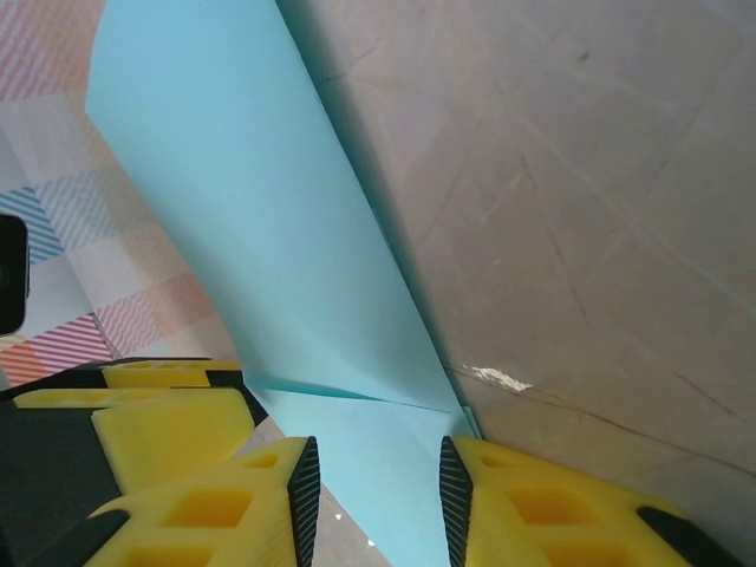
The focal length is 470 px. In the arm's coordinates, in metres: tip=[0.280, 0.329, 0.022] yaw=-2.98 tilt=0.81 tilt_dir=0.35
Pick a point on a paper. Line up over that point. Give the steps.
Paper: at (203, 100)
Spot straight below the gripper: (420, 425)
Offset right in the picture ≈ -0.067 m
Offset up in the picture ≈ 0.057 m
Picture right, in the arm's axes = (cos(yaw), sin(yaw)) = (cos(-2.98), sin(-2.98)) = (-0.987, -0.161)
Picture up, in the arm's axes = (-sin(yaw), cos(yaw)) = (0.161, -0.987)
Move = offset right × picture right + offset up × picture up = -0.067 × (-0.987, -0.161) + 0.057 × (0.161, -0.987) = (0.075, -0.045) m
Goal = tip + move = (0.280, 0.329) + (0.075, -0.045) = (0.355, 0.284) m
Distance to move = √(0.075² + (-0.045)²) = 0.087 m
Lined up to begin with (within 0.02 m)? 0.087 ≥ 0.02, so no
